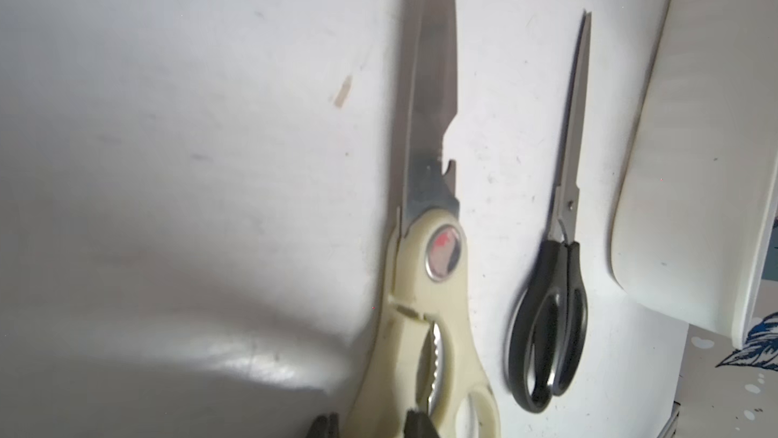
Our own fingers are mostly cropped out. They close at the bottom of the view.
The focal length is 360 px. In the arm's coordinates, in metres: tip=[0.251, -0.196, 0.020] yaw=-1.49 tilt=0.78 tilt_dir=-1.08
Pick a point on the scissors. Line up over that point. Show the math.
Scissors: at (549, 327)
Where the gripper would land: (370, 425)
Error right in the picture ~ 0.111 m
Error up in the picture ~ -0.010 m, ignoring height (the point only appears above the landing spot because of the viewpoint)
Picture right, in the arm's axes = (cos(yaw), sin(yaw)) = (cos(-1.49), sin(-1.49)) = (0.081, -0.997)
Picture up, in the arm's axes = (-sin(yaw), cos(yaw)) = (0.997, 0.081)
Move = error right * picture right + error up * picture up = 0.111 * (0.081, -0.997) + (-0.010) * (0.997, 0.081) = (-0.001, -0.111) m
New position = tip + move = (0.251, -0.196) + (-0.001, -0.111) = (0.250, -0.307) m
Distance to move = sqrt((-0.001)**2 + (-0.111)**2) = 0.111 m
Lined up already (within 0.02 m)? 0.111 >= 0.02, so no
